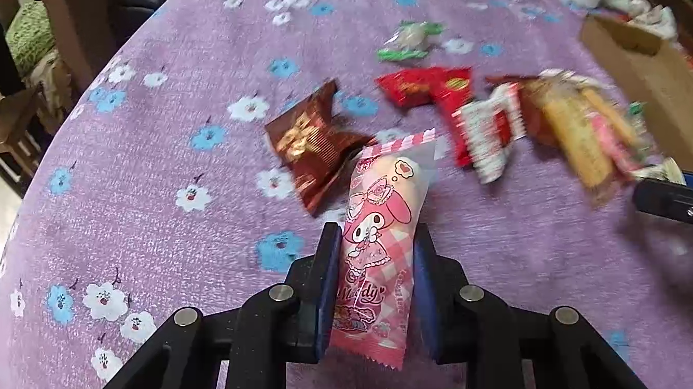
As for the dark red foil snack packet seen at 304,138 and the pink packet seen at 391,178, the farther away is the dark red foil snack packet.
The estimated depth of the purple cloth from the camera is 15 centimetres.
